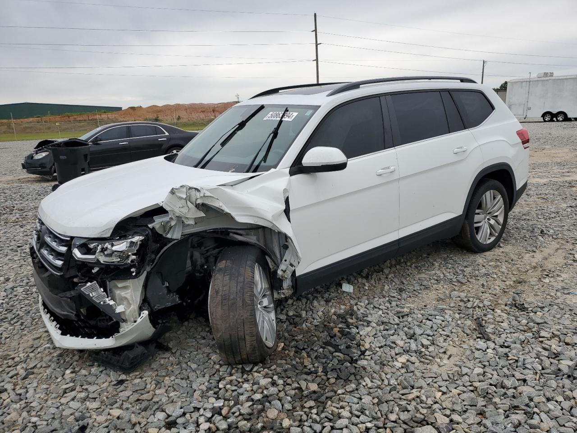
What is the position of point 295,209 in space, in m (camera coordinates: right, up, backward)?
(0.05, 0.05, -3.16)

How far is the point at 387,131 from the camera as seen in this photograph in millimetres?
3844

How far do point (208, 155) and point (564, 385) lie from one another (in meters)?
3.07

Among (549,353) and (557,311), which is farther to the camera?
(557,311)

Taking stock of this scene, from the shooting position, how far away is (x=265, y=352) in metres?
2.94

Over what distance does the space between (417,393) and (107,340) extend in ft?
6.50

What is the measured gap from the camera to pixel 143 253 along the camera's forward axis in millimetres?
2707

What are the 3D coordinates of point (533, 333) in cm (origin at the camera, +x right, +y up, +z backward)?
(187, -89, -332)

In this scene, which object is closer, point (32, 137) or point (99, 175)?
point (99, 175)

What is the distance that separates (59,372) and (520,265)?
14.3 feet

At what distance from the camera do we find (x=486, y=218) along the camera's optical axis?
4793mm

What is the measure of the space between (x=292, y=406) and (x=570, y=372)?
71.5 inches

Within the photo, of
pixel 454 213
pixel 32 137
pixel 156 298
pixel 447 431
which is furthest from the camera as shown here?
pixel 32 137

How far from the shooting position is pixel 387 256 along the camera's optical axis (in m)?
3.88

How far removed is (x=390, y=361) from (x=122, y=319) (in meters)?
1.83

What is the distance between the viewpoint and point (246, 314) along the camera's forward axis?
278cm

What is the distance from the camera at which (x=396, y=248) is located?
12.8 ft

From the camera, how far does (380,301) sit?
3926 mm

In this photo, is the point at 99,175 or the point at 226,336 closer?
the point at 226,336

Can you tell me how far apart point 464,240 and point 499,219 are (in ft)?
1.69

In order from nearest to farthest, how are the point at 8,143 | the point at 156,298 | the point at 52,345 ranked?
the point at 156,298 → the point at 52,345 → the point at 8,143

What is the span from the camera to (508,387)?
2734 mm

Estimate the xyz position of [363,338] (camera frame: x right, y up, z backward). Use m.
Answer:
(0.57, -0.94, -3.34)
